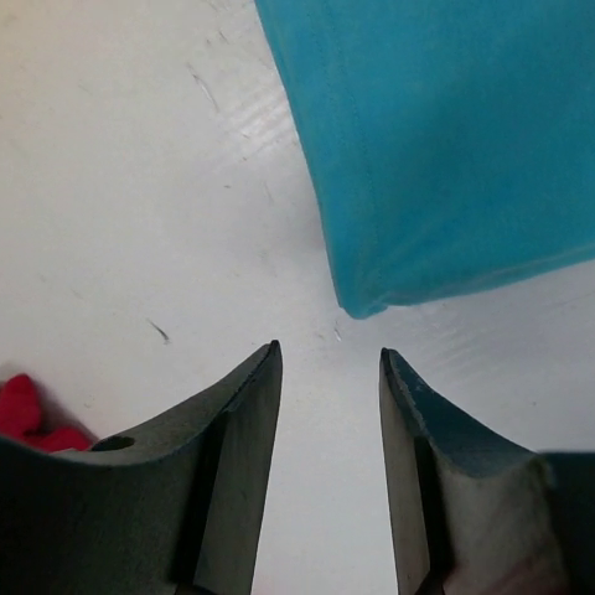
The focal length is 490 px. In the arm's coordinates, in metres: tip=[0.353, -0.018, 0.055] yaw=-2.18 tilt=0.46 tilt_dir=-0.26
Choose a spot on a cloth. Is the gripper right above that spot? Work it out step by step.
Cloth: at (492, 143)
Where the gripper would land: (353, 296)
Error right in the picture ≈ 0.044 m
Error up in the picture ≈ 0.059 m
Picture right, in the arm's axes = (cos(yaw), sin(yaw)) = (cos(-2.18), sin(-2.18)) = (-0.572, -0.820)
Picture up, in the arm's axes = (-sin(yaw), cos(yaw)) = (0.820, -0.572)
Move = error right × picture right + error up × picture up = 0.044 × (-0.572, -0.820) + 0.059 × (0.820, -0.572) = (0.023, -0.070) m
Target = tip + move = (0.353, -0.018) + (0.023, -0.070) = (0.376, -0.088) m
Distance to move = √(0.023² + (-0.070)²) = 0.074 m
Lined up (within 0.02 m)? 0.074 ≥ 0.02, so no
